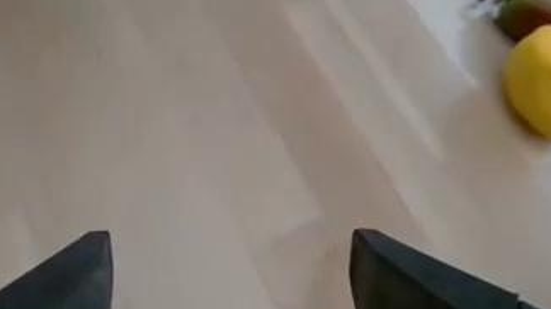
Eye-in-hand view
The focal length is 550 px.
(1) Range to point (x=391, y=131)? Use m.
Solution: Estimated at 0.332 meters.
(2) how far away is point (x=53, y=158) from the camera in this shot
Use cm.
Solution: Point (x=53, y=158) sits about 25.5 centimeters away.
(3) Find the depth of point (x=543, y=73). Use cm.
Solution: Point (x=543, y=73) sits about 34.5 centimeters away.
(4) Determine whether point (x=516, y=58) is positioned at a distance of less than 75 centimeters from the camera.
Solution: yes
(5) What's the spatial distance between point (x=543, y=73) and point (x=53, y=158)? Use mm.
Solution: Around 275 millimeters, point to point.
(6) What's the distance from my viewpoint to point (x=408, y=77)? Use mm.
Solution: Roughly 359 millimeters.
